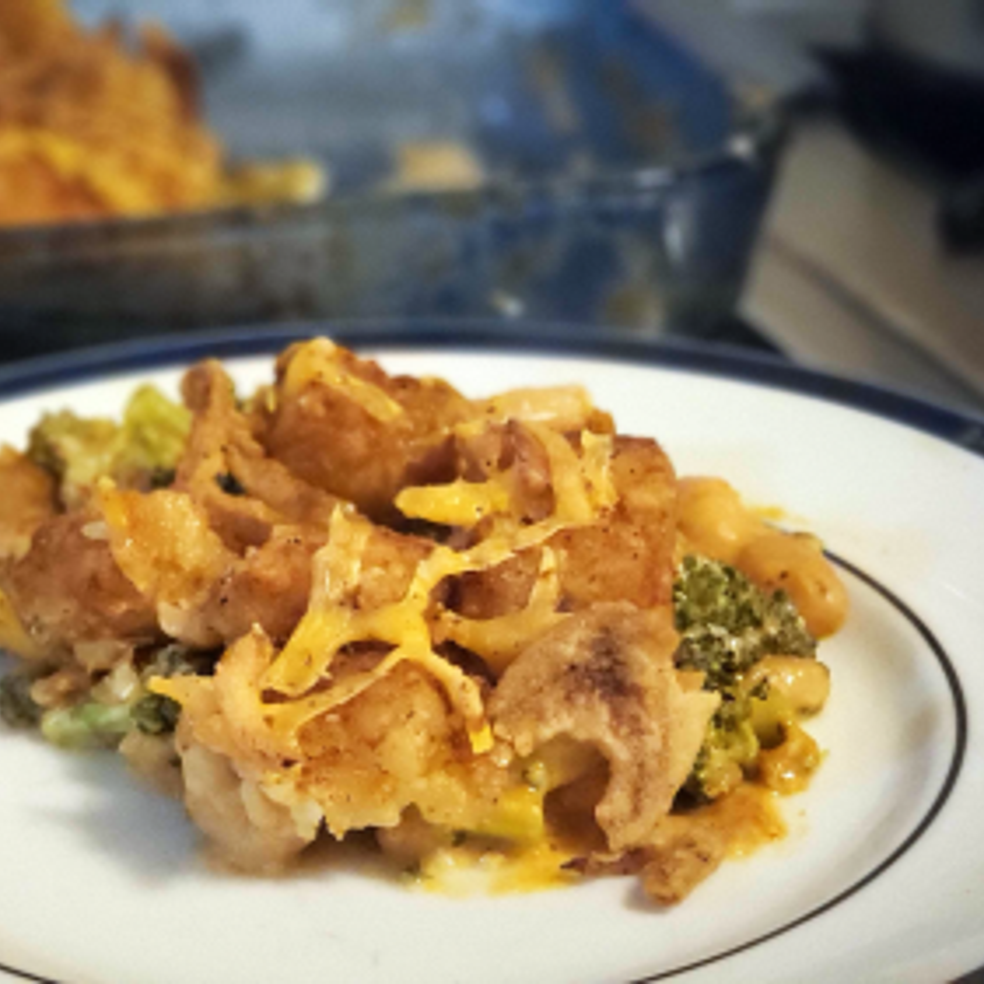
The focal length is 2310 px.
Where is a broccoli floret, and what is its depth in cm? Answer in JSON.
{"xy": [726, 660], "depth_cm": 35.4}
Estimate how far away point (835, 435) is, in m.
0.41
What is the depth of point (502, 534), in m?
0.34
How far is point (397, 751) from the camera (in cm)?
33.2
